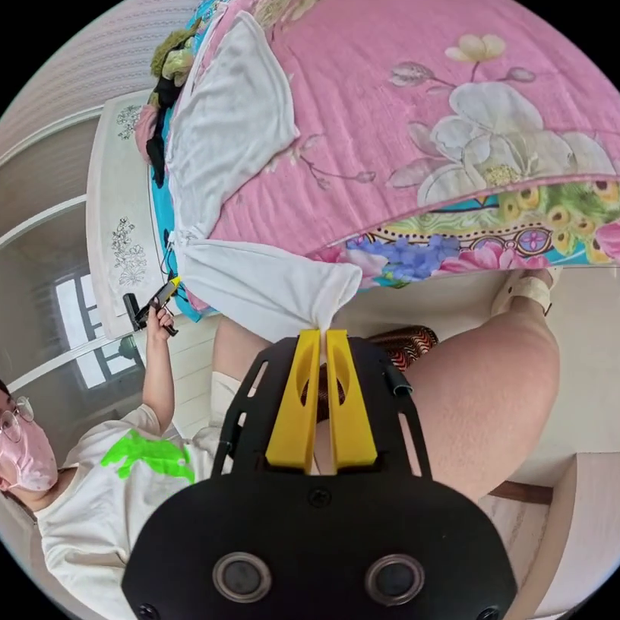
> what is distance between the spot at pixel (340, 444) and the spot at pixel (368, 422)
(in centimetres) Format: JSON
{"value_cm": 1.3}
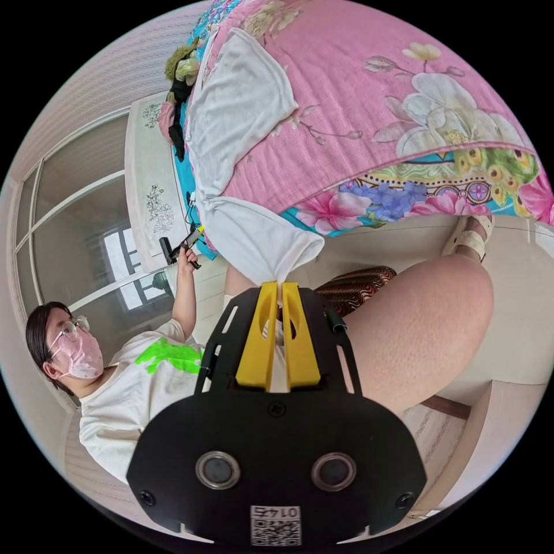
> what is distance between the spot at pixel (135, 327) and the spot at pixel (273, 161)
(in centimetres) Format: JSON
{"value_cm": 167.1}
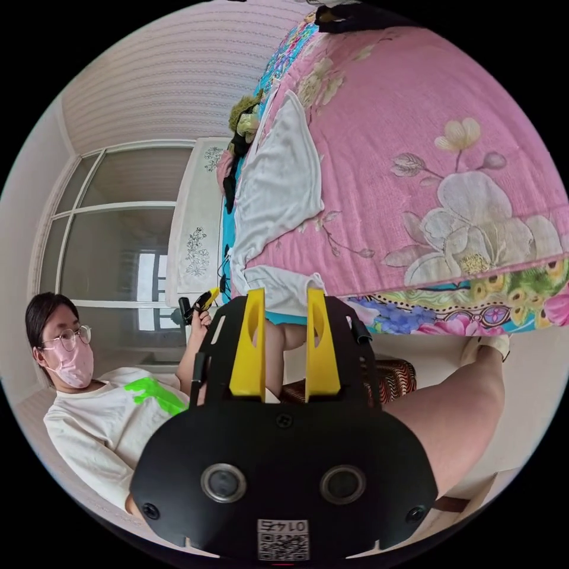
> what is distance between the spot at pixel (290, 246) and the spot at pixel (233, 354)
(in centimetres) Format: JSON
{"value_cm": 23.4}
